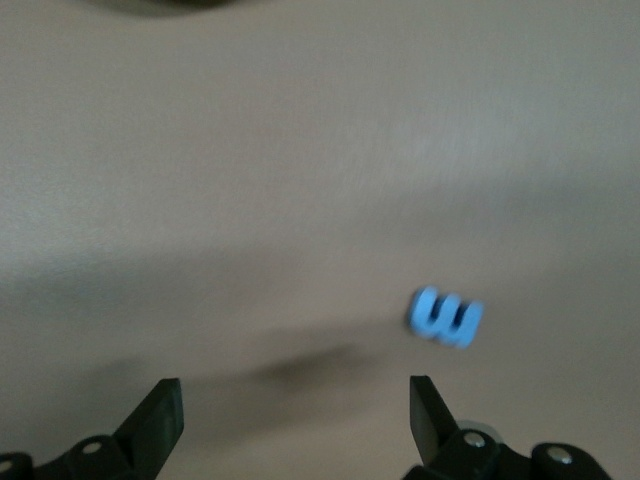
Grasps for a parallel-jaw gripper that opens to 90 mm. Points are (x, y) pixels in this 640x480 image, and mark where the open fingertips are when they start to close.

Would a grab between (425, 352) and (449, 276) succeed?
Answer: Yes

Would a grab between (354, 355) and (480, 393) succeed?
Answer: No

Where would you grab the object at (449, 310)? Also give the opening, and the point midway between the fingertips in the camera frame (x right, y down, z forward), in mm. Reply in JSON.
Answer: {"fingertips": [[427, 353], [456, 277]], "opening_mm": 46, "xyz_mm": [67, 42, 217]}

